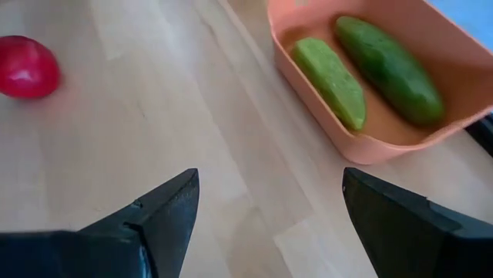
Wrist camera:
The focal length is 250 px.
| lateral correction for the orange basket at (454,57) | right |
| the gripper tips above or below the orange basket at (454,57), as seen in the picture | below |
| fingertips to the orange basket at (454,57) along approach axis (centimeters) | 15.6 |
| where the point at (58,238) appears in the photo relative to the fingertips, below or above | below |
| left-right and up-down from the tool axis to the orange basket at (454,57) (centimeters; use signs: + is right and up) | (18.9, 4.5) |
